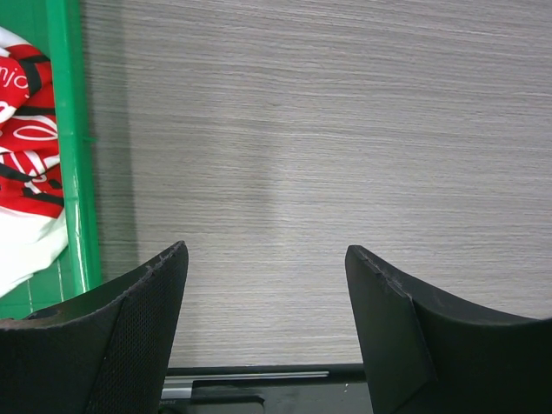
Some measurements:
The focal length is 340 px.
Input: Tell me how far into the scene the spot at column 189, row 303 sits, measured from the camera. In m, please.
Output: It's about 0.311 meters away.
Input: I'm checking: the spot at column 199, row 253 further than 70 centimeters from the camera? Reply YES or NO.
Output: NO
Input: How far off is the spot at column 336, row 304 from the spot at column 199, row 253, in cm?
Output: About 14.1 centimeters apart.
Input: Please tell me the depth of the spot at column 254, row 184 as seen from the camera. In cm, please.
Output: It's roughly 30.6 centimeters from the lens.
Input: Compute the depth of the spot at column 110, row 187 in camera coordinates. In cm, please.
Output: The spot at column 110, row 187 sits about 28.9 centimeters away.
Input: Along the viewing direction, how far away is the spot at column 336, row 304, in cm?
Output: The camera is 33.1 centimeters from the spot at column 336, row 304.
